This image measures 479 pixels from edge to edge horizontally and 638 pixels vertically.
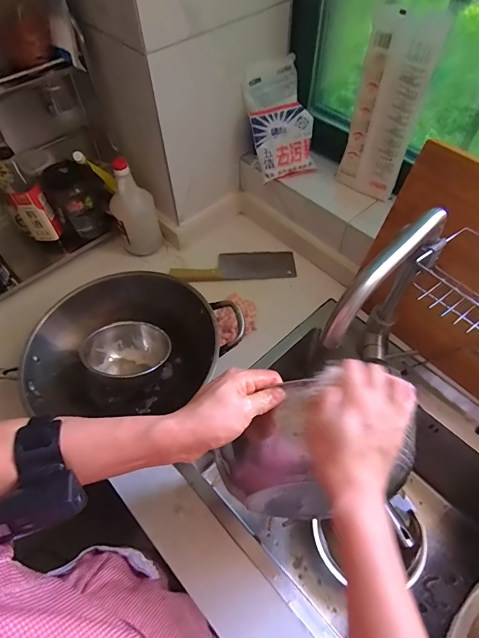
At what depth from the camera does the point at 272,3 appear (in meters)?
0.690

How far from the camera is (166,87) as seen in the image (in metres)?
0.656

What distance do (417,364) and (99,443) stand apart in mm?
563

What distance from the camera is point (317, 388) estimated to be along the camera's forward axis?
1.295 ft

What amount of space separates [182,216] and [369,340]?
487mm

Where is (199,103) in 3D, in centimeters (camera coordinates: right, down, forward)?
(-7.6, -40.6, 72.4)

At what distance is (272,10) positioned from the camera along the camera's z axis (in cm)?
69.9

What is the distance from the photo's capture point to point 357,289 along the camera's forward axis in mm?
385

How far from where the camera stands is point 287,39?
74.8cm

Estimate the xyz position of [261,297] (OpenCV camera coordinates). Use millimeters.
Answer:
(47, -45, 816)

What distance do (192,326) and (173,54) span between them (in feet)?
1.484

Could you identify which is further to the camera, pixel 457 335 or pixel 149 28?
pixel 457 335

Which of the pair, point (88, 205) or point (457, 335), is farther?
point (88, 205)

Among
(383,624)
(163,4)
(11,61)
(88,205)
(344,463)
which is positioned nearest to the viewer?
(383,624)

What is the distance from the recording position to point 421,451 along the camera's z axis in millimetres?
1009

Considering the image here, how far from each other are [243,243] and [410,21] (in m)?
0.551

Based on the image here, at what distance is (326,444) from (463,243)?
1.224 feet

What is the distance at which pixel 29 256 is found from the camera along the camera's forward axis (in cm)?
90.7

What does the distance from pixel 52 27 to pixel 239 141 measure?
1.262ft

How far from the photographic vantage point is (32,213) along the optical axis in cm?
78.6

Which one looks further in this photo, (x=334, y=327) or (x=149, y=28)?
(x=149, y=28)

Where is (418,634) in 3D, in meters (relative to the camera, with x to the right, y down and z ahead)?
(0.128, 0.225, 0.274)

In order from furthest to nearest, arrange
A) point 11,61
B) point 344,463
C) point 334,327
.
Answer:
1. point 11,61
2. point 334,327
3. point 344,463
